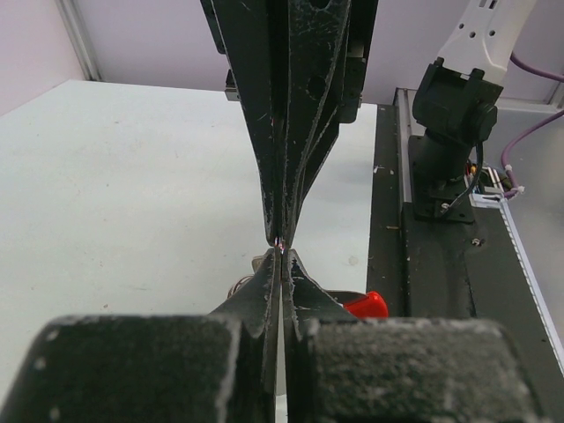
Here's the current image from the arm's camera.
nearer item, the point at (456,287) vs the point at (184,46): the point at (456,287)
